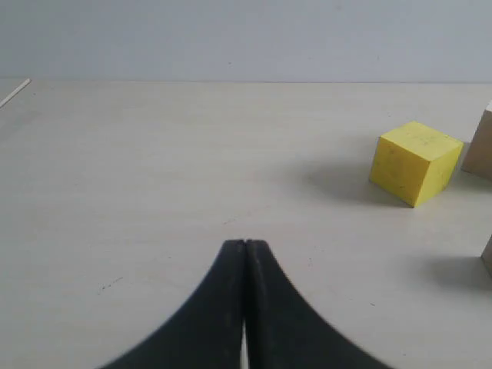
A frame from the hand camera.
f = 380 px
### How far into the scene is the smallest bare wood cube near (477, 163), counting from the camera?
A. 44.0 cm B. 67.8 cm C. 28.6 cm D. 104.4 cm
A

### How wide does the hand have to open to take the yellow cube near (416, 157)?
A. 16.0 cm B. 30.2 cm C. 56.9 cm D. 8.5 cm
D

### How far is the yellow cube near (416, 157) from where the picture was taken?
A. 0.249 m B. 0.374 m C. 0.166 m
B

